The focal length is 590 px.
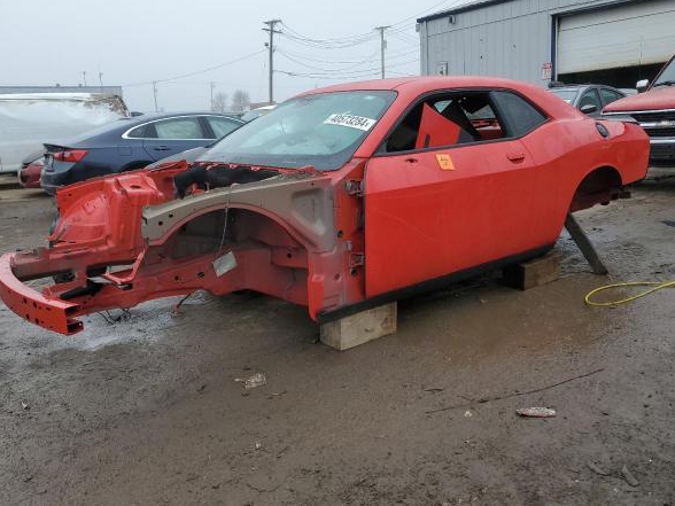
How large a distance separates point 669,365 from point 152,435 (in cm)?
281

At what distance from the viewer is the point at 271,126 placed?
4253mm

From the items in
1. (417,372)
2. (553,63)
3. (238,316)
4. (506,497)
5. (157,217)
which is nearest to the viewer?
(506,497)

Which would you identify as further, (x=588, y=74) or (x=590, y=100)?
(x=588, y=74)

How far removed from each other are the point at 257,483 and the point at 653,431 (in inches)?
70.8

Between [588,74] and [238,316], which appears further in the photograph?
[588,74]

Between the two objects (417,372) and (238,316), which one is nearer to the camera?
(417,372)

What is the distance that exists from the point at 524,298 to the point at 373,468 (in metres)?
2.37

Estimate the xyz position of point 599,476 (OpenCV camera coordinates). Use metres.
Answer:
(1.07, 0.91, 2.41)

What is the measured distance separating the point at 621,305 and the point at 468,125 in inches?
67.6

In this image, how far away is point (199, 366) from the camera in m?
3.58

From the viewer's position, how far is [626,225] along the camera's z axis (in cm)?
678

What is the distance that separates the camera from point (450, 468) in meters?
2.51

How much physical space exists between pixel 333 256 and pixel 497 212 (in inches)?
51.1

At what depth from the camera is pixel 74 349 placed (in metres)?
3.93

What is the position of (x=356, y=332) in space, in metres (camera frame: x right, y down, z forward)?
(0.12, 0.49, 3.66)

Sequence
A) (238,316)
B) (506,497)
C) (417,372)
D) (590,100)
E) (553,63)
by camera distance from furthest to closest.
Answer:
(553,63) → (590,100) → (238,316) → (417,372) → (506,497)

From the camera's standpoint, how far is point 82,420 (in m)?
3.02

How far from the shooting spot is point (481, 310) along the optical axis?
428 centimetres

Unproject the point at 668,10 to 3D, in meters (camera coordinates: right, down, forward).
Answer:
(8.72, -6.38, 15.44)

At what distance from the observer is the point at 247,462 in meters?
2.61

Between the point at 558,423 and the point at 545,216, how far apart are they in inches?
74.7

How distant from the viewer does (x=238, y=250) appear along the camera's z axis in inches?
137
